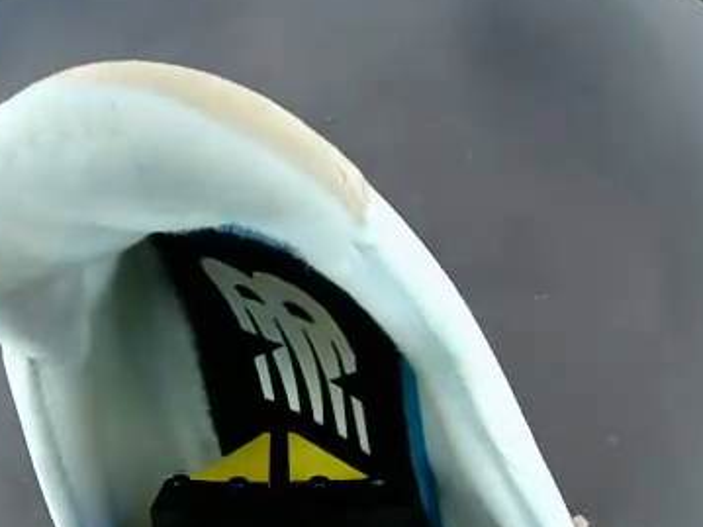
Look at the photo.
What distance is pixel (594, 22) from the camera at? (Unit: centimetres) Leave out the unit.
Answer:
18.3
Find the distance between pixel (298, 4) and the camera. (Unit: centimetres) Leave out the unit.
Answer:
16.9
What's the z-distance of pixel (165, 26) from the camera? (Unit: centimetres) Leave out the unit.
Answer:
16.4
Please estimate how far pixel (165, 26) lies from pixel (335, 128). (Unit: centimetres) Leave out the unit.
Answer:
10.4
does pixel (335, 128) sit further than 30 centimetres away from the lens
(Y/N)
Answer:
N
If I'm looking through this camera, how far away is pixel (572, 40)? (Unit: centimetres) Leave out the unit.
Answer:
17.7
